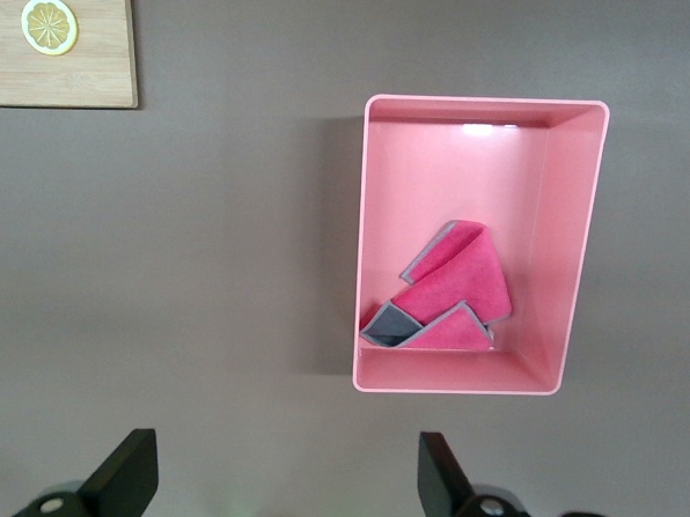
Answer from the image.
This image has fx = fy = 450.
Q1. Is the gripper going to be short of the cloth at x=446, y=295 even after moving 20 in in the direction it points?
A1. nope

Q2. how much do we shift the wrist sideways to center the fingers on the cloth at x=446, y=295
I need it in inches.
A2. 6.8 in to the right.

